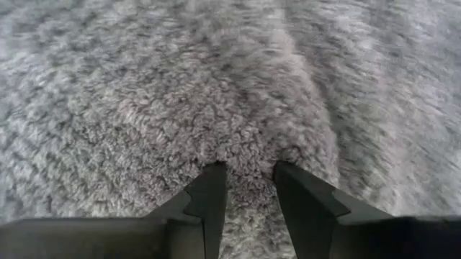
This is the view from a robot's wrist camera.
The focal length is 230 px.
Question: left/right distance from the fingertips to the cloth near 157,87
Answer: 4.2 centimeters to the left

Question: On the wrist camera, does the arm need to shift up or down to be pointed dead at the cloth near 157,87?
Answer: up

